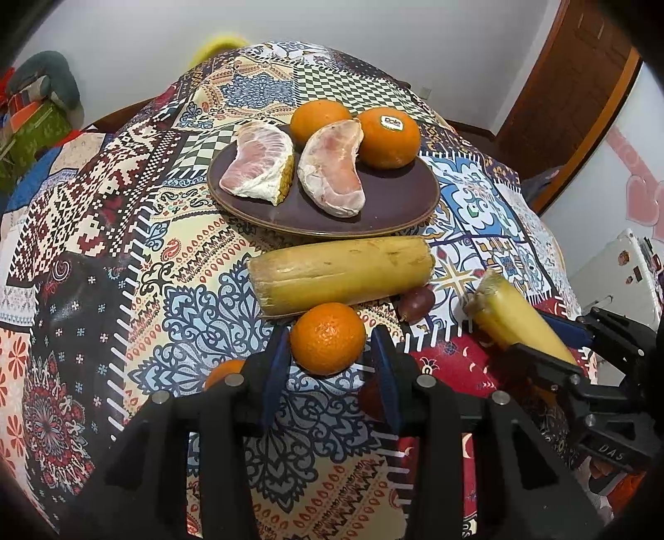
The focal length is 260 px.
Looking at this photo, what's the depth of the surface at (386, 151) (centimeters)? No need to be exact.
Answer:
It's about 19 centimeters away.
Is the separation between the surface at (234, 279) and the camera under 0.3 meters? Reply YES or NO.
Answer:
YES
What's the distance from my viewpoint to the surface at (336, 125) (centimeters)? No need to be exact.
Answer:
The surface at (336, 125) sits about 20 centimeters away.
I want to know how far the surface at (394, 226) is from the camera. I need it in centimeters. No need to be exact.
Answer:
Somewhere near 16 centimeters.
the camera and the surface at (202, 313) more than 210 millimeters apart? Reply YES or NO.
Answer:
NO
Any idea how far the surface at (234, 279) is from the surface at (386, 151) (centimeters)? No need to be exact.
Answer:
My estimate is 16 centimeters.
